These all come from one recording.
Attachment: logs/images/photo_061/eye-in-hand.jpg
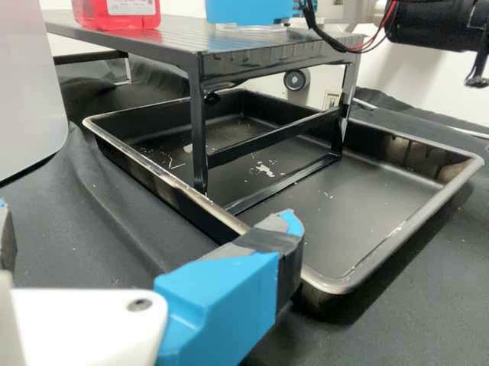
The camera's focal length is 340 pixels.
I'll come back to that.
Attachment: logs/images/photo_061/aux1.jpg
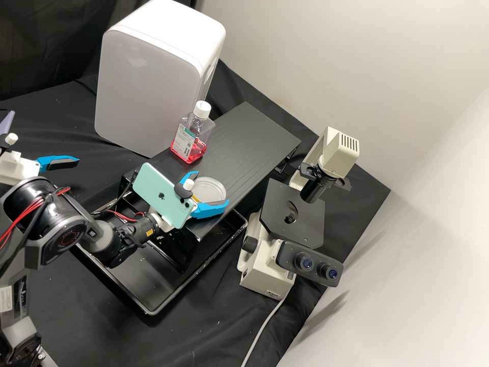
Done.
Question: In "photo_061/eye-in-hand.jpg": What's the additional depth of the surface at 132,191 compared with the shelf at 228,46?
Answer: 0.098 m

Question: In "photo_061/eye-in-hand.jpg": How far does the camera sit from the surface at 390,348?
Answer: 0.218 m

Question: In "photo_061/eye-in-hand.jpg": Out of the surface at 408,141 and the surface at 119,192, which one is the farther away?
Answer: the surface at 408,141

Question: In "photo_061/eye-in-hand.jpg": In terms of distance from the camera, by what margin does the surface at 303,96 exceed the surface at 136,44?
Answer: 0.297 m

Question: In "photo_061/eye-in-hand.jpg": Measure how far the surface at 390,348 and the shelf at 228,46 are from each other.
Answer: 0.242 m

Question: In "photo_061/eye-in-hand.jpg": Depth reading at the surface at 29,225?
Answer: 0.312 m

